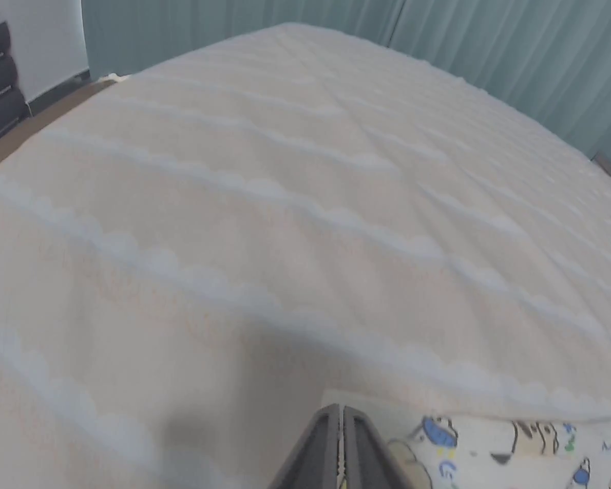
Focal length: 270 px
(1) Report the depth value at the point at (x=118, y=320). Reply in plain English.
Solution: The camera depth at the point at (x=118, y=320) is 0.109 m.
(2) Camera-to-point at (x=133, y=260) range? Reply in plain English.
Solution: From the viewpoint of this photo, the point at (x=133, y=260) is 0.131 m away.
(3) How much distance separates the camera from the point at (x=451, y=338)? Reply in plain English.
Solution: The z-distance from the camera to the point at (x=451, y=338) is 0.126 m.
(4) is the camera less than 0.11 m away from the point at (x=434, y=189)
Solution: no
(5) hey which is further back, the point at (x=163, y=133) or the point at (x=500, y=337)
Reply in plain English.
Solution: Of the point at (x=163, y=133) and the point at (x=500, y=337), the one with the larger depth is the point at (x=163, y=133).
